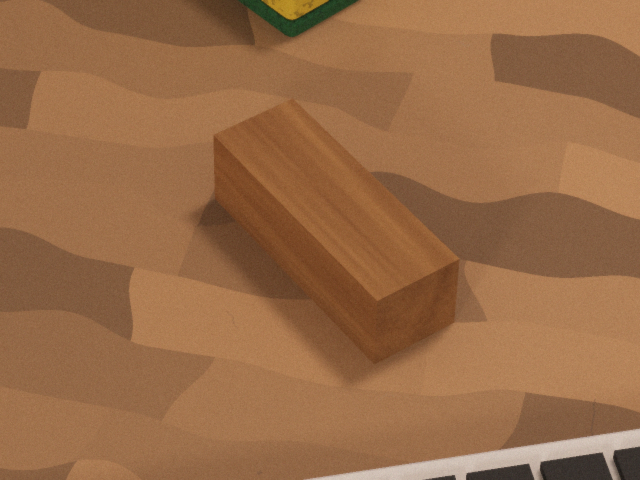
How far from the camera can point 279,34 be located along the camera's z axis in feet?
2.316

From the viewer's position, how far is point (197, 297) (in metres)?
0.626

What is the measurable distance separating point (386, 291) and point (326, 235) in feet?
0.084

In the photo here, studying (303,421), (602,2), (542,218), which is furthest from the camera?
(602,2)

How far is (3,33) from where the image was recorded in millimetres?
704

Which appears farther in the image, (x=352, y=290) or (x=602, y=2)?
(x=602, y=2)

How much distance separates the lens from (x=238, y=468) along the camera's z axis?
0.584 m

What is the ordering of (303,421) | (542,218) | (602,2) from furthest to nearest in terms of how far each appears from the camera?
(602,2), (542,218), (303,421)

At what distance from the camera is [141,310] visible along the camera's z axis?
24.51 inches

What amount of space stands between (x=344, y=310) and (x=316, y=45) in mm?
121

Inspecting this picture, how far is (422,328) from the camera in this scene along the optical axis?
0.613m

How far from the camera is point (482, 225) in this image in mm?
648

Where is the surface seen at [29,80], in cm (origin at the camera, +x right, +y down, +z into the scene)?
(-8.8, -4.8, 68.9)

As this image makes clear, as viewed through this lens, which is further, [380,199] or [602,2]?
[602,2]

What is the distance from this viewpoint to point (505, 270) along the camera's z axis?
2.085 feet

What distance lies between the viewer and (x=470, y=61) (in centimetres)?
69.8

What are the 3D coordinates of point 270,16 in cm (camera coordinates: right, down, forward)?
(-1.5, -6.9, 70.5)

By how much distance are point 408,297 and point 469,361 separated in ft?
0.088

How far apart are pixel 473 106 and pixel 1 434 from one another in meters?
0.183

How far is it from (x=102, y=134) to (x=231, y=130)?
0.053 m

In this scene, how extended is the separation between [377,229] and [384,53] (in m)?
0.105

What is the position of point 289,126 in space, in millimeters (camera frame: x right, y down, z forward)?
(-9, -32, 639)

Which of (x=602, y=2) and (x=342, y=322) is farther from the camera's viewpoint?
(x=602, y=2)
